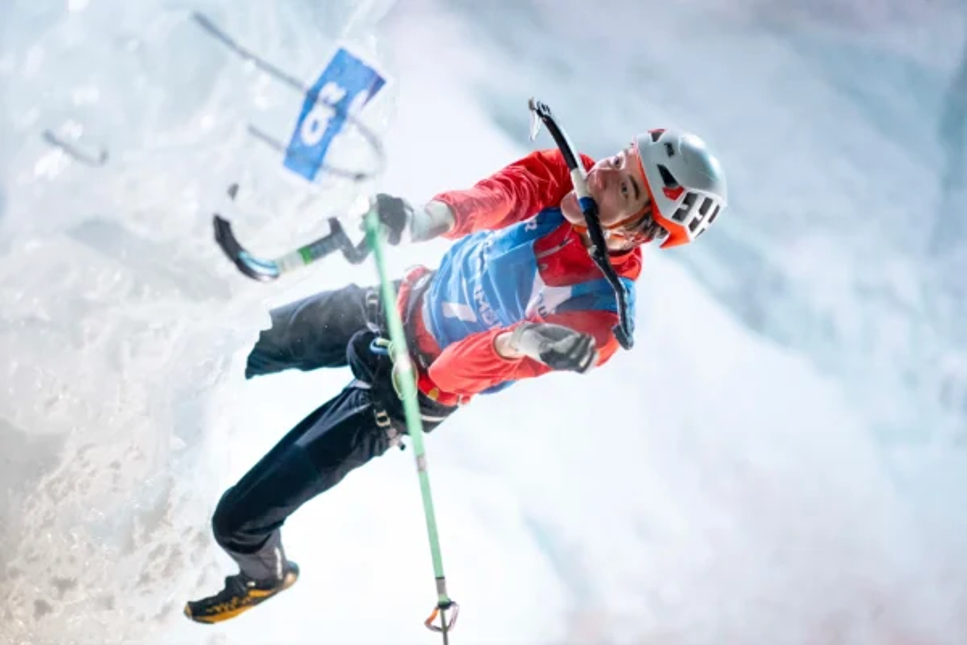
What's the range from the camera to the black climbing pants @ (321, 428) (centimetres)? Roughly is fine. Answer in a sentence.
The black climbing pants @ (321, 428) has a depth from the camera of 280 centimetres.
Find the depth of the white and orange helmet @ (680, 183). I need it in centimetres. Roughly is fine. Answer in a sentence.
In this image, the depth of the white and orange helmet @ (680, 183) is roughly 258 centimetres.
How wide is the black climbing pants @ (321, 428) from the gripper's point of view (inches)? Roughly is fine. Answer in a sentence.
Edge to edge, the black climbing pants @ (321, 428) spans 14 inches.
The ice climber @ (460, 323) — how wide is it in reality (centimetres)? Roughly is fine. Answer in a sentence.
Edge to edge, the ice climber @ (460, 323) spans 50 centimetres.
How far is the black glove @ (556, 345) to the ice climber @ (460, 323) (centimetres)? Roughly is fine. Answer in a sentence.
distance from the black glove @ (556, 345) to the ice climber @ (460, 323) is roughly 46 centimetres
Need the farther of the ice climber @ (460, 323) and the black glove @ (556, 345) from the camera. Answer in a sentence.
For the ice climber @ (460, 323) versus the black glove @ (556, 345), the deeper object is the ice climber.
